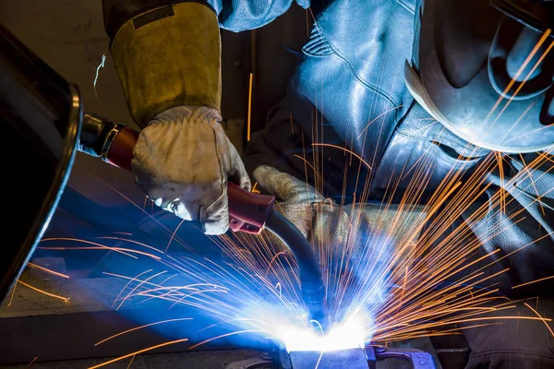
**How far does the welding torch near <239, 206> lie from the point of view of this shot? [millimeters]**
Around 792 millimeters.

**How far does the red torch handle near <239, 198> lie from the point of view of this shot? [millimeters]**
Around 792 millimeters.

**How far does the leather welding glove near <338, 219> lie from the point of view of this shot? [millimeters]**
Around 999 millimeters.

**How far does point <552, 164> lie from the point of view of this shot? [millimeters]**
Around 961 millimeters.

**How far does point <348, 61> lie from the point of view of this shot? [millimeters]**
Around 994 millimeters.

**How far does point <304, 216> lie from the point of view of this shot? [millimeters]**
Around 1009 millimeters.

